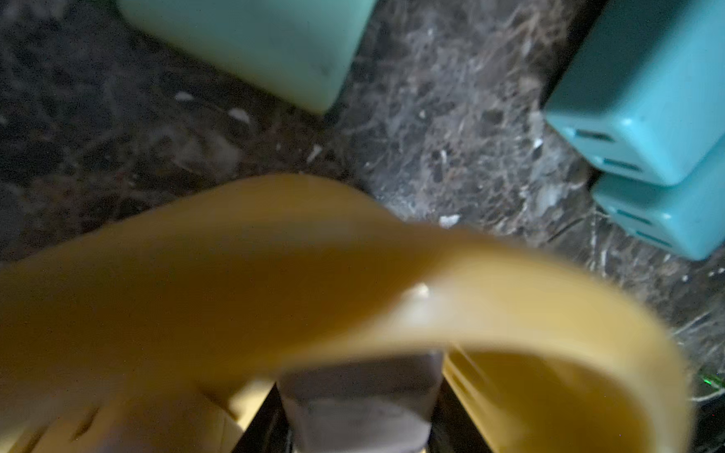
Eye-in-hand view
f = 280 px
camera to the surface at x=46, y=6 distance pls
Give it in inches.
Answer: Approx. 2.0 inches
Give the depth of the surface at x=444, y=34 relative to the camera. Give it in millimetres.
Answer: Approx. 72 millimetres
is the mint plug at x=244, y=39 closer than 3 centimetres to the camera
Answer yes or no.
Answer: No
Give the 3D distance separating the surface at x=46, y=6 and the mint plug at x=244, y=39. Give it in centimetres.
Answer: Approx. 3.4 centimetres
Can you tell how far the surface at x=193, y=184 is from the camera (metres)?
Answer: Approx. 0.068 metres
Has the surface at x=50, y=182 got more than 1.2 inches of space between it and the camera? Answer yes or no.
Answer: Yes
